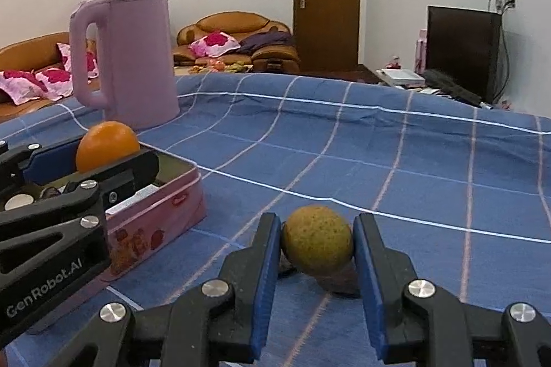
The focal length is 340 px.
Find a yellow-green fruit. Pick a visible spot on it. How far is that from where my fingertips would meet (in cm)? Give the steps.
Where the fingertips would meet: pixel (316, 229), depth ≈ 12.9 cm
Yellow-green fruit: pixel (317, 237), depth ≈ 11.1 cm
Ahead = object depth − fingertip depth = 11.1 − 12.9 = -1.8 cm
Right of the fingertips ≈ 0.0 cm
Down from the fingertips ≈ -0.2 cm
Straight-line distance = √(ahead² + right² + down²) = √((-1.8)² + 0.0² + (-0.2)²) = 1.8 cm
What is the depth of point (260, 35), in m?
3.607
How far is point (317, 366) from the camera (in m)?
0.159
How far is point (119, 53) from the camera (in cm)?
44.6
